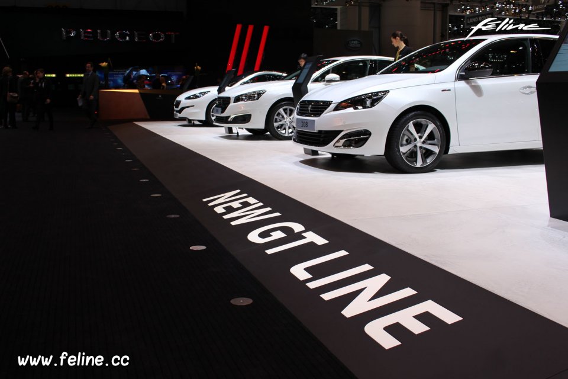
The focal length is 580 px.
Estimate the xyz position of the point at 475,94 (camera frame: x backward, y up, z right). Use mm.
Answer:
(-5984, 979, 1980)

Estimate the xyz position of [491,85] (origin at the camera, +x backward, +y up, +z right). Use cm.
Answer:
(-604, 108, 216)

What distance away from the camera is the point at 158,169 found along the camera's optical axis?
22.0ft

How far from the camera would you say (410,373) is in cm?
191

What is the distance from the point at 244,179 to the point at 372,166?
169 cm

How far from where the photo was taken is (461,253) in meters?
3.22

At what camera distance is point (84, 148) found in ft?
30.4

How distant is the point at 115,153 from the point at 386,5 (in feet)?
83.3

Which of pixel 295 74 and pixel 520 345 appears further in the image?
pixel 295 74

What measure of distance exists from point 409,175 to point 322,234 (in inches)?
99.0

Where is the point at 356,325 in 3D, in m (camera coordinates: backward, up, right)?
(-2.31, -0.54, 0.29)

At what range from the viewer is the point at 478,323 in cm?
228

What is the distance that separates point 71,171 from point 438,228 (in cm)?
449

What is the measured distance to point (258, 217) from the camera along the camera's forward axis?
13.6 ft

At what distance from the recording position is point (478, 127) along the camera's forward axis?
602cm

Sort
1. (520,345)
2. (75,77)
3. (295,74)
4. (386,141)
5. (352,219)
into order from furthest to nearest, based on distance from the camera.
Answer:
1. (75,77)
2. (295,74)
3. (386,141)
4. (352,219)
5. (520,345)

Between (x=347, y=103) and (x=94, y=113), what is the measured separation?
9689 mm

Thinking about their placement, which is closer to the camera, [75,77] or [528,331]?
[528,331]

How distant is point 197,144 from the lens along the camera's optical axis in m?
9.38

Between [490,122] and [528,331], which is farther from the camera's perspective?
[490,122]

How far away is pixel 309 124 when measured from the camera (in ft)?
21.1

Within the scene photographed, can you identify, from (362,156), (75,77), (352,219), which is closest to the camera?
(352,219)

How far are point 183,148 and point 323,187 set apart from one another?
3934 mm
